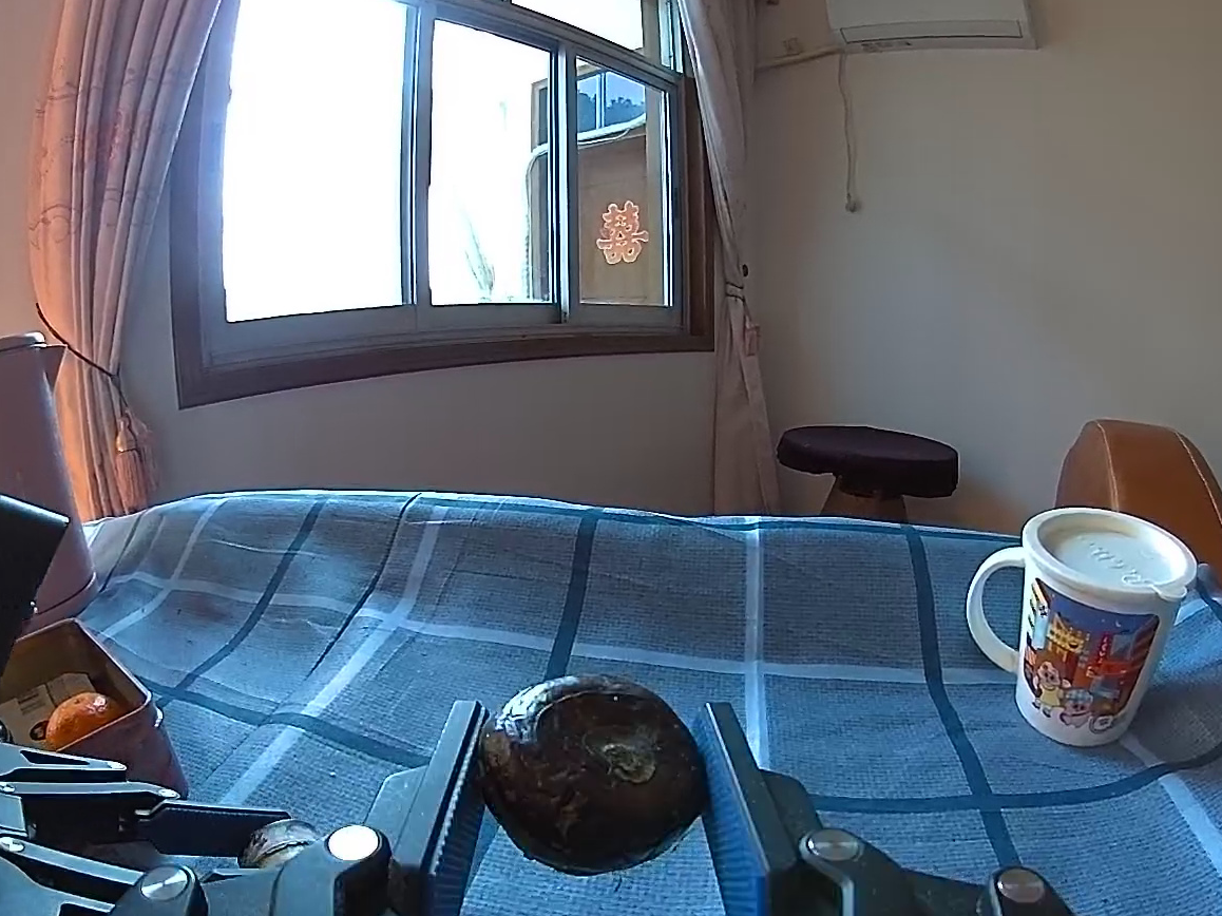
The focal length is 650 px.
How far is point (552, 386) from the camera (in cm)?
179.1
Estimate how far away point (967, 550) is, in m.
0.356
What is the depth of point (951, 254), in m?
1.878
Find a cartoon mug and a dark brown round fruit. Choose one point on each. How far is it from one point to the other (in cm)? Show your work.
Cartoon mug: at (1109, 579), depth ≈ 22.1 cm
Dark brown round fruit: at (588, 765), depth ≈ 10.0 cm
Gap across the image ≈ 23.6 cm
Depth gap = 22.1 - 10.0 = 12.1 cm
Total distance = sqrt(gap across the image^2 + depth gap^2) = sqrt(23.6^2 + 12.1^2) = 26.5 cm
